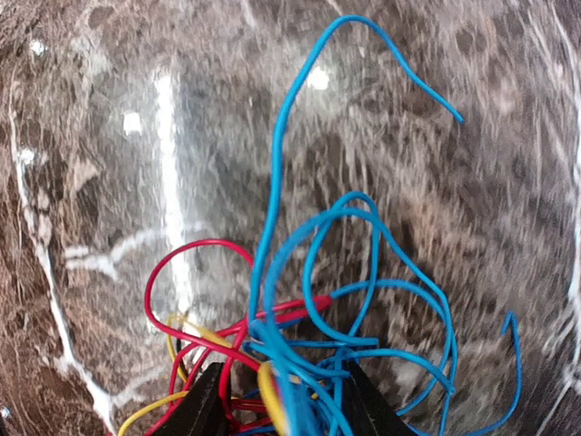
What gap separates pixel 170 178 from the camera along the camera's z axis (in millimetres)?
109

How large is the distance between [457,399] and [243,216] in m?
0.11

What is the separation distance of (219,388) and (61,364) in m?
0.10

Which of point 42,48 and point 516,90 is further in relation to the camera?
point 42,48

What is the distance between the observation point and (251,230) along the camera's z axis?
0.10m

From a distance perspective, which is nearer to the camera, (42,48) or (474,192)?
(474,192)

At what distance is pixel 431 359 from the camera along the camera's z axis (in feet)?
0.32

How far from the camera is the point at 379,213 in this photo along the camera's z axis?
0.10 metres

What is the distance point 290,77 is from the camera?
0.344 feet

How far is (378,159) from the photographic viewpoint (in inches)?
3.97

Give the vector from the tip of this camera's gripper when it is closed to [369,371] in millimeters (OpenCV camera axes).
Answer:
(31, 3, 5)

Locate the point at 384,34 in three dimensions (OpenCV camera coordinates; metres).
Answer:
(0.040, -0.071, 0.102)

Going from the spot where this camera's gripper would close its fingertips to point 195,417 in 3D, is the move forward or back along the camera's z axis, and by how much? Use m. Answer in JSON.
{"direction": "back", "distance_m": 0.031}

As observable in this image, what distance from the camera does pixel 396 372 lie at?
0.10m

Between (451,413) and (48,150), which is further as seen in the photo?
(48,150)

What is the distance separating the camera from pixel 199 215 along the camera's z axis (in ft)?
0.35

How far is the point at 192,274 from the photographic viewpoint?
106 mm

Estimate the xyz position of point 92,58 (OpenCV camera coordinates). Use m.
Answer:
(-0.090, -0.076, 0.116)

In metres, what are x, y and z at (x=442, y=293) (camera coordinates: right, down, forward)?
(0.056, 0.026, 0.097)

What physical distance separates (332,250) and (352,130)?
0.04 meters

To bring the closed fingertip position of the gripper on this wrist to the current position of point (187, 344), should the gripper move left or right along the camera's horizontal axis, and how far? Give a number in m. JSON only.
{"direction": "left", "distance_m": 0.036}

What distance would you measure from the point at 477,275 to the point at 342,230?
0.05m

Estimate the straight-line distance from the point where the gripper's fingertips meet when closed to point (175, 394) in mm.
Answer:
45

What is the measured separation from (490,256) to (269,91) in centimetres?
10.1

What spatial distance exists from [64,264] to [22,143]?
0.234 ft
